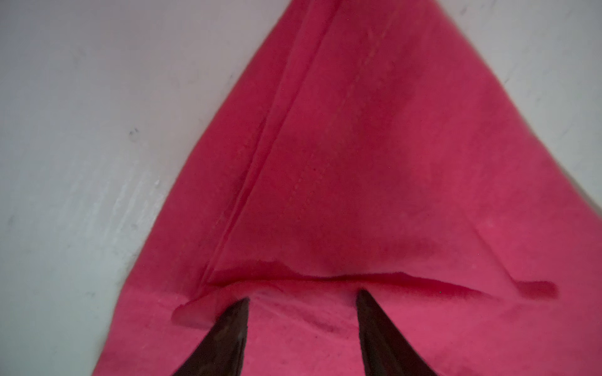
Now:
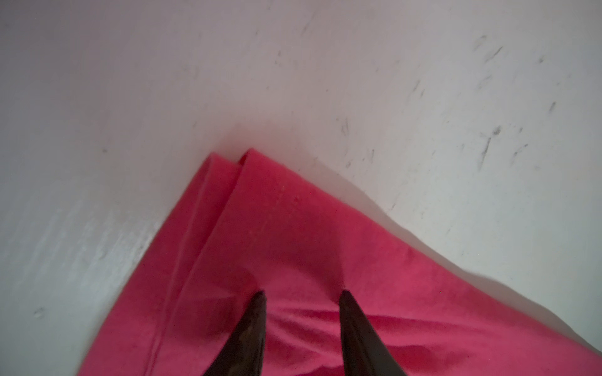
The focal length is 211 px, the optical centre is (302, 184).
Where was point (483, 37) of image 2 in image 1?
out of view
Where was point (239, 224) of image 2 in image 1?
[335, 63]
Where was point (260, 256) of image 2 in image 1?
[351, 111]
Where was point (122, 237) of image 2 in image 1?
[216, 60]
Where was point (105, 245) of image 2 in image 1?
[200, 66]
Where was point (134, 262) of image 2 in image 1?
[224, 94]
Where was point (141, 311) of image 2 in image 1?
[227, 152]
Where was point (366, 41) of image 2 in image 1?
out of view
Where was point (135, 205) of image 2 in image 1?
[232, 21]
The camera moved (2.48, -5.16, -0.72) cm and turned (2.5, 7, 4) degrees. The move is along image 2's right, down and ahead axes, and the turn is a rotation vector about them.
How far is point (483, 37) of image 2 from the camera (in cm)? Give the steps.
In image 1: out of view, so can't triangulate
Depth by eye ~ 9.9 cm
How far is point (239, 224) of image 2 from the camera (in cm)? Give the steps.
In image 1: (335, 63)
Lens distortion: small, but non-square pixels can throw off triangulation
Depth by eye ~ 8.4 cm
